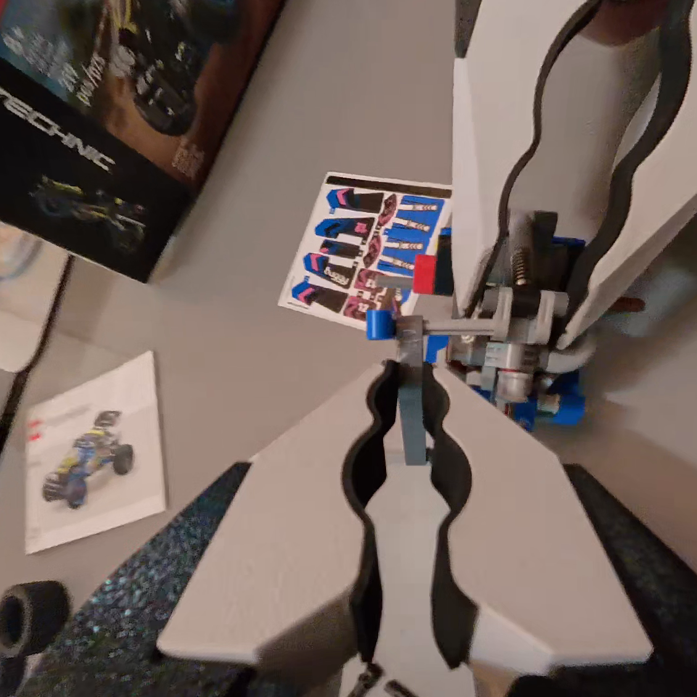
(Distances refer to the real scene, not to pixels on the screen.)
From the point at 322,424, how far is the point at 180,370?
9.26 inches

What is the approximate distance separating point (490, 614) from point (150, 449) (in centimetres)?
29.1

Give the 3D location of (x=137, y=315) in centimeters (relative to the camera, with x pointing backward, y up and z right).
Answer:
(-36.2, 1.7, -13.9)

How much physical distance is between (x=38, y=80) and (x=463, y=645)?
0.319 m

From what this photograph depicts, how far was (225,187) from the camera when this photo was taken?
347mm

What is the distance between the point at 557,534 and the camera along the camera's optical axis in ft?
0.243

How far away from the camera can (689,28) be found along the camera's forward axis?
11.3cm

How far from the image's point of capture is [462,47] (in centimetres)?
12.7

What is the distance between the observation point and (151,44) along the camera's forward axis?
31.2 cm

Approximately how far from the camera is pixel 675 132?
118 mm

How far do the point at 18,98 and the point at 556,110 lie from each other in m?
0.254

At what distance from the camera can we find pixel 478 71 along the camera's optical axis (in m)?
0.127

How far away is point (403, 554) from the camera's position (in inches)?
8.18

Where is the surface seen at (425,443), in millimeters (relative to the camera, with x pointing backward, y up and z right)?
(-159, -33, 26)

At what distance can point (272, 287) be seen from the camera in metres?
0.299

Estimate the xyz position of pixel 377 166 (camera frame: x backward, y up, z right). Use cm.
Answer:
(-28.1, 9.2, 1.8)
